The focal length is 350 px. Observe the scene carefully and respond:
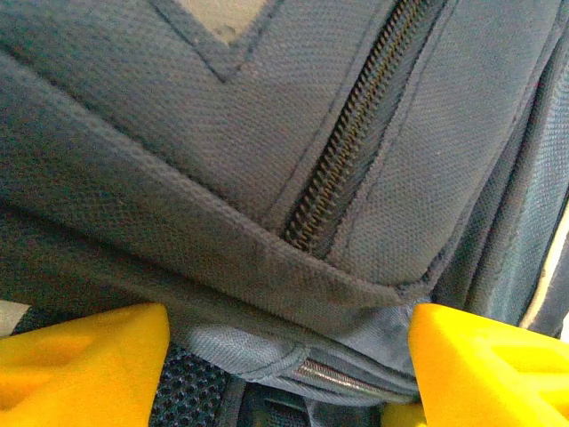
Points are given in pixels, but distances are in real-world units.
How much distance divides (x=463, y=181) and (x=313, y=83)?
4.8cm

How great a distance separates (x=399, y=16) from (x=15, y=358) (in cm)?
10.2

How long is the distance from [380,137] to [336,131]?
1.1cm

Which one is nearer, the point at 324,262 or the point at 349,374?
the point at 324,262

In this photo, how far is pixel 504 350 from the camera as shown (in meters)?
0.069

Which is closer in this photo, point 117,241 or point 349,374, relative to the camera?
point 117,241

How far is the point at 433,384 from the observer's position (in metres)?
0.079

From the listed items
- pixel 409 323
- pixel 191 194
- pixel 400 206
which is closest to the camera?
pixel 191 194

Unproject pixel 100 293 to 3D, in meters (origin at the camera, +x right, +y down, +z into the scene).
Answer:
(-0.040, 0.018, 0.075)

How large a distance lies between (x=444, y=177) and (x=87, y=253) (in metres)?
0.080

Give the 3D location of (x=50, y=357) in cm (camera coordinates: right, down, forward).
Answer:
(-4.7, 2.9, 6.9)

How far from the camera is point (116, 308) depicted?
0.275 feet

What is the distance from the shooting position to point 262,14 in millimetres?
63

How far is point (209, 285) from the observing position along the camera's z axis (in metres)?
0.078

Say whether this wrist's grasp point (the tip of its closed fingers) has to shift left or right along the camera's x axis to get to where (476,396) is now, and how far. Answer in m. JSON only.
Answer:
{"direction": "right", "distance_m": 0.034}

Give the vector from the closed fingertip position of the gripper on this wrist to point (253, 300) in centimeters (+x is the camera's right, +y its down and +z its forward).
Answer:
(-0.8, -0.9, -1.4)

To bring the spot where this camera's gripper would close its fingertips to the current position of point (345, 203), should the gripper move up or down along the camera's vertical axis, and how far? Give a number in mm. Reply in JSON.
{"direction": "up", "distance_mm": 32}

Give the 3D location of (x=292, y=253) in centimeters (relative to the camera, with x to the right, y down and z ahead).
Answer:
(0.2, 0.9, 7.1)

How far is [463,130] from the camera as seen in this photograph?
8.5cm

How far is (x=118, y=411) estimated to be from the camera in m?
0.070

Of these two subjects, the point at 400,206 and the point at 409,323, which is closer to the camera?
the point at 400,206

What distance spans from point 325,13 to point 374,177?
35mm

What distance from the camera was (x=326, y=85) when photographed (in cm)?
6.8

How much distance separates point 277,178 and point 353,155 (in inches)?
0.72

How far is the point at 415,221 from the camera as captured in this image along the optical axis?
3.25 inches

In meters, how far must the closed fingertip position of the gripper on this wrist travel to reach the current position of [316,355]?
0.018

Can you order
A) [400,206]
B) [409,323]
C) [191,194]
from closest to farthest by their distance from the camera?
[191,194] < [400,206] < [409,323]
